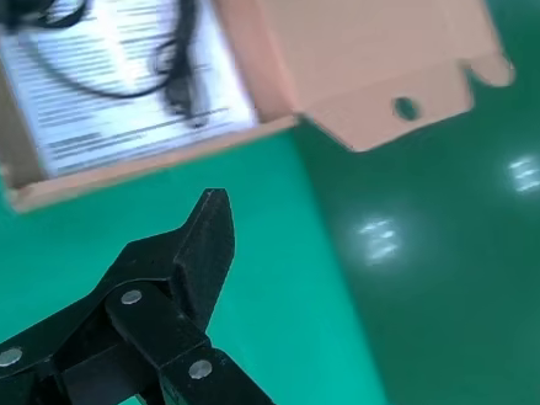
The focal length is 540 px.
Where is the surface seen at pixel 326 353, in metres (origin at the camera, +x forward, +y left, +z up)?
(0.412, -0.044, -0.115)

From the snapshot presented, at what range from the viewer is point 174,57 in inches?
15.04

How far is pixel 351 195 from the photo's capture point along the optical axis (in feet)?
1.465

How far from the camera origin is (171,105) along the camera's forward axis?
14.93 inches

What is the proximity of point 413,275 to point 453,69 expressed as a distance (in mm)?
183

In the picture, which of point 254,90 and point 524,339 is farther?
point 524,339

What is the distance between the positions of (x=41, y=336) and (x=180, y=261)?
0.028 m

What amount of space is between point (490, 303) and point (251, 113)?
30.2 centimetres

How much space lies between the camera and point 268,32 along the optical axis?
0.371 metres

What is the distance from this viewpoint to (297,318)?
1.333 feet

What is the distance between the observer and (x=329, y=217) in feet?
1.422

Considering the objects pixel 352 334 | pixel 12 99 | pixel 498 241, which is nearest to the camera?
pixel 12 99

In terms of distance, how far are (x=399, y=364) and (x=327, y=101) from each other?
227 mm

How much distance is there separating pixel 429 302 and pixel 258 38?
270 millimetres

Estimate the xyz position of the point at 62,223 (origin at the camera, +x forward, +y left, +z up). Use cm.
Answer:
(34.7, 12.1, -1.2)

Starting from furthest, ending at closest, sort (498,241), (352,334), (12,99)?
(498,241) > (352,334) > (12,99)

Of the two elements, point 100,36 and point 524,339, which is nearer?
point 100,36

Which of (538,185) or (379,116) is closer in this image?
(379,116)

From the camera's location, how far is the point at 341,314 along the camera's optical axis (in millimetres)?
424

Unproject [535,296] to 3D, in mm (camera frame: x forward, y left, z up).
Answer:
(542, -284, -102)

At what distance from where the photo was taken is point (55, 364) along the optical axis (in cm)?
9.6

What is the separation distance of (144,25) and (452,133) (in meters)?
0.308

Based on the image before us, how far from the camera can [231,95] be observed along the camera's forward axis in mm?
401
